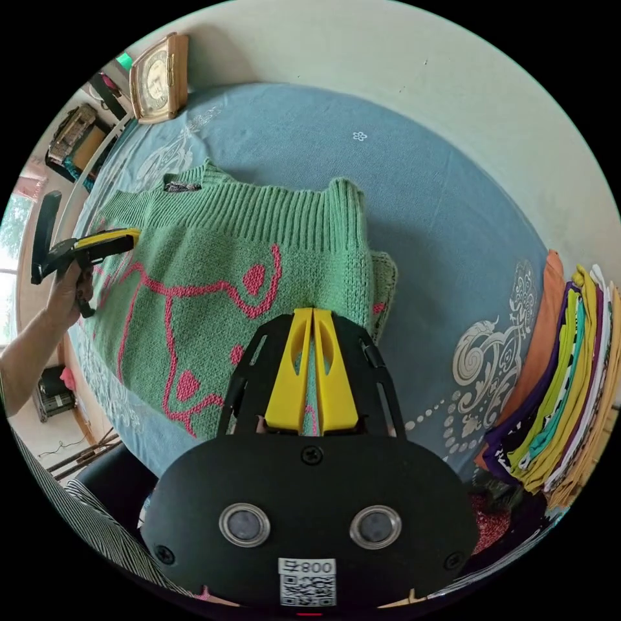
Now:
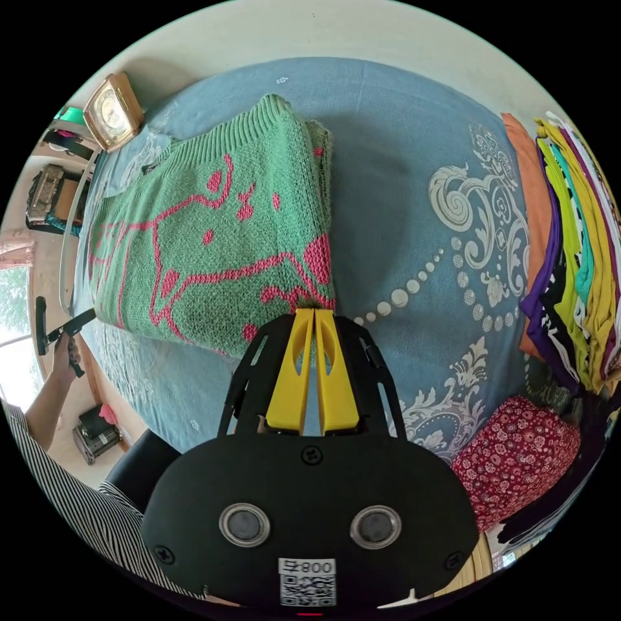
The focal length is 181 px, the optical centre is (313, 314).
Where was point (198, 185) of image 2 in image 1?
[232, 271]
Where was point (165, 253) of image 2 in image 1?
[181, 345]
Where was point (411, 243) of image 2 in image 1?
[421, 394]
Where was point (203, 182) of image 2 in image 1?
[239, 269]
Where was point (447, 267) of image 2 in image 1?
[441, 413]
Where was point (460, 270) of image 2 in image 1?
[450, 414]
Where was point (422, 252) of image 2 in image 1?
[428, 401]
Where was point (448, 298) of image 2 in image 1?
[431, 434]
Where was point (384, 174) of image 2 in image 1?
[427, 326]
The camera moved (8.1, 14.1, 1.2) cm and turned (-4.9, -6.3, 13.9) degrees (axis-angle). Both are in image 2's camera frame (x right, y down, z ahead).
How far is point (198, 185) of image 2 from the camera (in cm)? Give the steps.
In image 1: (232, 271)
Lens distortion: too large to triangulate
Estimated depth ≈ 19.2 cm
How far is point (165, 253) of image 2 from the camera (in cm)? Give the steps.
In image 1: (181, 345)
Lens distortion: too large to triangulate
Estimated depth ≈ 19.4 cm
